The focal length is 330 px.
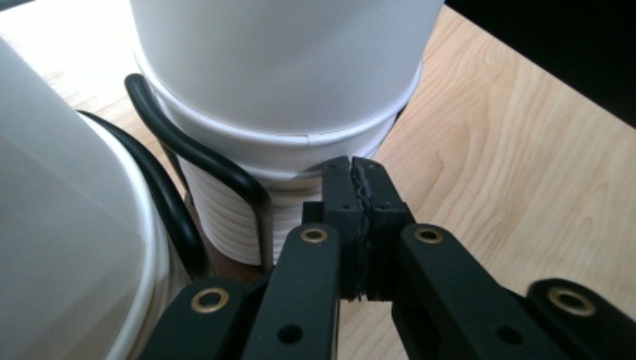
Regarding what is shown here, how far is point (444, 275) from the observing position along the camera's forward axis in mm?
60

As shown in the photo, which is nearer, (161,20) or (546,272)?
(161,20)

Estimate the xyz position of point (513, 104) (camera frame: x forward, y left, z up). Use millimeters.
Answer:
(327, -198, 77)

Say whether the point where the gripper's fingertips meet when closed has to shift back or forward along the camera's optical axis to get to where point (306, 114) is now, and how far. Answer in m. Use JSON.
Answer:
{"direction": "back", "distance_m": 0.036}

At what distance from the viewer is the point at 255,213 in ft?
0.312

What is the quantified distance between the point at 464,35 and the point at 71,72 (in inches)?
15.24

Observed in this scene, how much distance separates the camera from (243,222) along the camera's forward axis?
0.134m

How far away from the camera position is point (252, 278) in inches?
7.57

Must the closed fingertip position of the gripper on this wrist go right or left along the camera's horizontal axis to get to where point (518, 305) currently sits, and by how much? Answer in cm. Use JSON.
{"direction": "right", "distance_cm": 2.3}

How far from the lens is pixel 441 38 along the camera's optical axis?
0.360 m

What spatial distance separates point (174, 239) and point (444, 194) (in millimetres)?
223

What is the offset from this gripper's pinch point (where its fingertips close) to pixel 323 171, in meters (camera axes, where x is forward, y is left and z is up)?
(-0.022, 0.008, 0.004)

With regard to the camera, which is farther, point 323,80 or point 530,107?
point 530,107

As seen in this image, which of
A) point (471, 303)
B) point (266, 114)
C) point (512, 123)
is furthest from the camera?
point (512, 123)

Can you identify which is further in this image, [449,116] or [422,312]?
[449,116]

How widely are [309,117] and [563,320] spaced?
0.062 metres

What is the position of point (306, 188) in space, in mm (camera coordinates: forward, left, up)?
(102, 4, -2)

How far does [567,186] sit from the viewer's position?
28.7 cm

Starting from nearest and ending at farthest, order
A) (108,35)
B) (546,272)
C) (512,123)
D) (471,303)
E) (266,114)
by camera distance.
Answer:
(471,303) < (266,114) < (546,272) < (108,35) < (512,123)

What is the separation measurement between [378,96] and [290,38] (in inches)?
1.25

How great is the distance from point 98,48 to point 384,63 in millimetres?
285

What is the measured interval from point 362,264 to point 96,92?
10.26 inches

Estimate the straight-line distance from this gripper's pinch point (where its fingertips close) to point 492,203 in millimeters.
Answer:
202

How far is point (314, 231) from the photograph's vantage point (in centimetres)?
7.4

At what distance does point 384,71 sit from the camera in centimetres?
8.5

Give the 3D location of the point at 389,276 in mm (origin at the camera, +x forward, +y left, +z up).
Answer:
(85, -18, -25)

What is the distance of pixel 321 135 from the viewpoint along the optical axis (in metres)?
0.083
